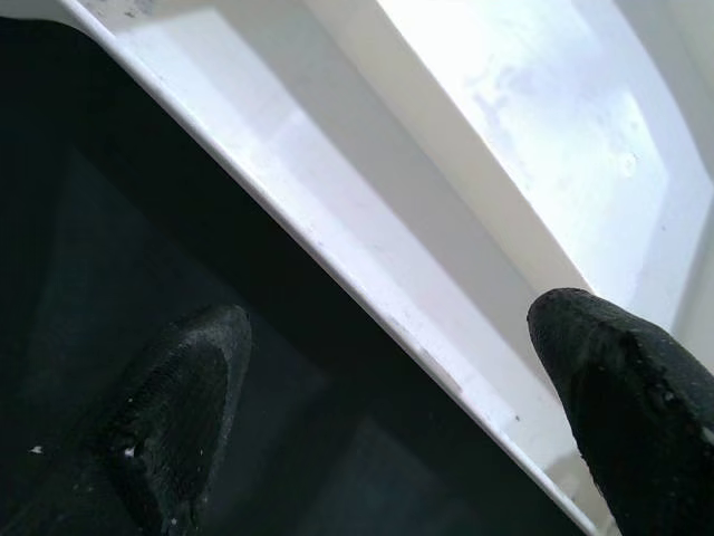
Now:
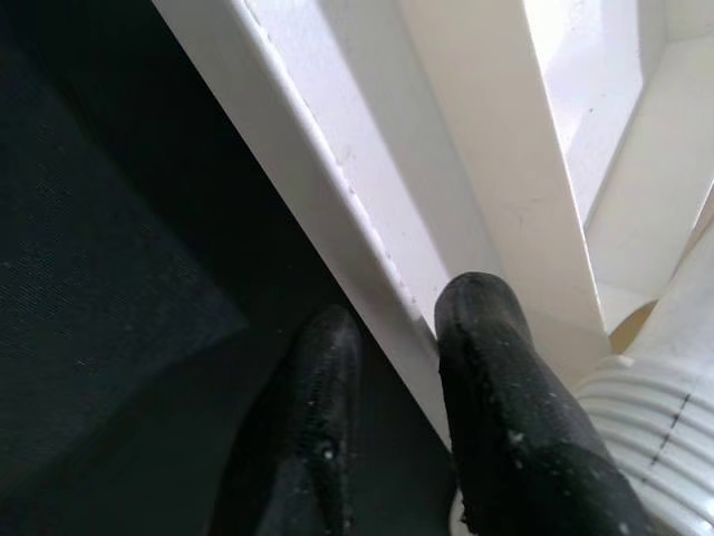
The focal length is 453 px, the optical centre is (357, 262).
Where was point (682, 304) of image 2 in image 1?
out of view
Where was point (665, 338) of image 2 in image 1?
out of view
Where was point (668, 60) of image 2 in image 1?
out of view
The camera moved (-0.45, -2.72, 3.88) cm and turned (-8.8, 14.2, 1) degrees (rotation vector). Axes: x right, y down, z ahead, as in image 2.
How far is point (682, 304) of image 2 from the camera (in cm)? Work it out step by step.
Match in image 1: out of view, so can't triangulate
Estimated depth ≈ 13.2 cm
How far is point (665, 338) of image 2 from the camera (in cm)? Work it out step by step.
Match in image 1: out of view, so can't triangulate
Estimated depth ≈ 12.4 cm
